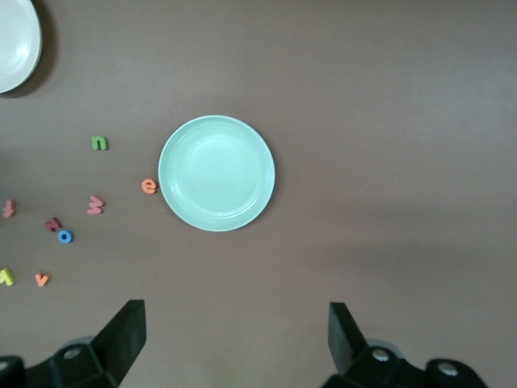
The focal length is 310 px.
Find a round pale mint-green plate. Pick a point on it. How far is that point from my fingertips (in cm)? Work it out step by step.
Where the fingertips would meet: pixel (240, 309), depth ~ 16.4 cm
Round pale mint-green plate: pixel (216, 166), depth ~ 55.0 cm
Forward = object depth - fingertip depth = 55.0 - 16.4 = 38.6 cm
Right of the fingertips ~ -6.7 cm
Down from the fingertips ~ -11.1 cm
Total distance = sqrt(forward**2 + right**2 + down**2) = sqrt(38.6**2 + (-6.7)**2 + (-11.1)**2) = 40.7 cm
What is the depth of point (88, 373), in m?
0.096
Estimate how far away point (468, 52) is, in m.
0.500
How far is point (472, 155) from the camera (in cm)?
53.2
